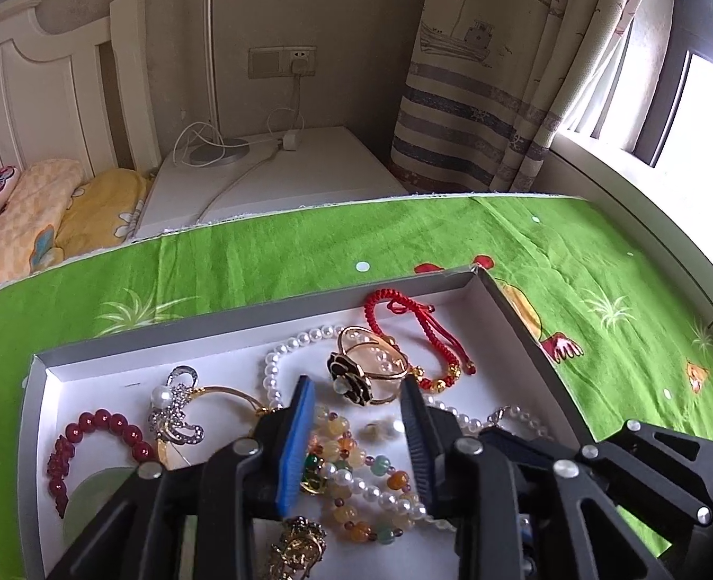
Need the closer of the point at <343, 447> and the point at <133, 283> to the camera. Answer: the point at <343, 447>
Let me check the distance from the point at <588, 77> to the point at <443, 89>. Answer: 31 cm
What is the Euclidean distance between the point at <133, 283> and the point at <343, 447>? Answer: 20 cm
